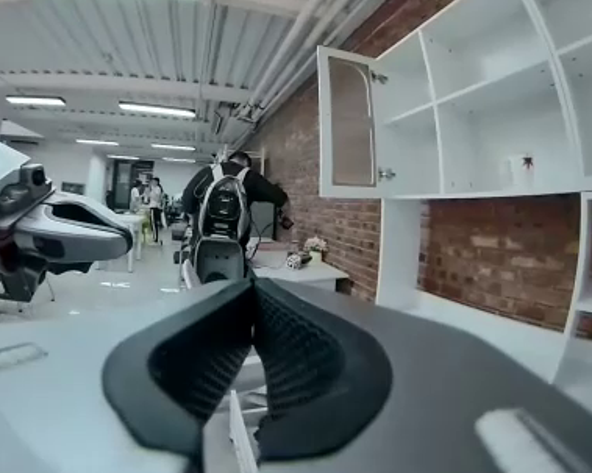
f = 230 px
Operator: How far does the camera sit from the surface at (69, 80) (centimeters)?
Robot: Roughly 192.9 cm
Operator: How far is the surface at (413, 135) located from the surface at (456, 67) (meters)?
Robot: Roughly 0.362 m
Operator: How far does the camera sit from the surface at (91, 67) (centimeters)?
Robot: Roughly 189.7 cm
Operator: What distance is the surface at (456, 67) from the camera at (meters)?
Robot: Roughly 0.741 m
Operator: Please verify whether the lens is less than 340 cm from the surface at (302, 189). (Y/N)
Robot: Y
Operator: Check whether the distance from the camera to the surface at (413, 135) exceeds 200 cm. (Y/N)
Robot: N
